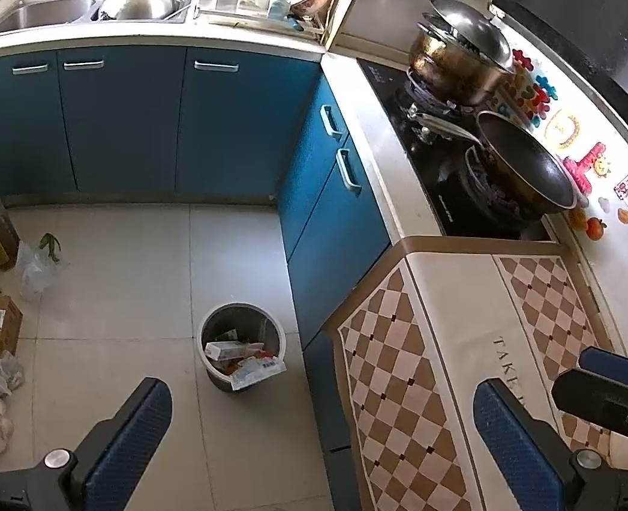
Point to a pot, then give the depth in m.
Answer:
[462, 52], 0.767 m

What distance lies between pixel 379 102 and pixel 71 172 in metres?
1.089

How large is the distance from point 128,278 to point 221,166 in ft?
1.733

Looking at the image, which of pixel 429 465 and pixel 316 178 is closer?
pixel 429 465

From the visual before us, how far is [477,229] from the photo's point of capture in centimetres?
69.9

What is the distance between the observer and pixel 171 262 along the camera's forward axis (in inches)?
50.30

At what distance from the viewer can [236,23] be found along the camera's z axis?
901 millimetres

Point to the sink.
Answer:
[42, 13]

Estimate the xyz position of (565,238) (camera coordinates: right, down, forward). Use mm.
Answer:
(668, -52, 802)

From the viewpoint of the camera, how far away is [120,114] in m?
0.977

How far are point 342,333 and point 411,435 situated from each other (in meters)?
0.295

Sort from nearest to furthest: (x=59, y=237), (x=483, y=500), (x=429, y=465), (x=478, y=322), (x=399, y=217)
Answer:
1. (x=483, y=500)
2. (x=429, y=465)
3. (x=478, y=322)
4. (x=399, y=217)
5. (x=59, y=237)

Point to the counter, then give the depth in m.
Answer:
[462, 334], 0.535 m

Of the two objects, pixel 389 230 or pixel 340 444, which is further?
pixel 340 444

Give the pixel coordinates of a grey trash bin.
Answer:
(243,346)

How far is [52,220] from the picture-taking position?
3.928 ft

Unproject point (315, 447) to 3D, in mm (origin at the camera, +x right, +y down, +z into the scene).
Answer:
(2, 615, 1062)

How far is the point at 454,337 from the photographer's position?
526 millimetres

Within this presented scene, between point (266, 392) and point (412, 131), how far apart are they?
0.893 metres

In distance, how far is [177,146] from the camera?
3.779 ft

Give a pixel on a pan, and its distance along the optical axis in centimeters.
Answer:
(522, 160), 77.6 centimeters

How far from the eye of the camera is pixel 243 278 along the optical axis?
52.43 inches
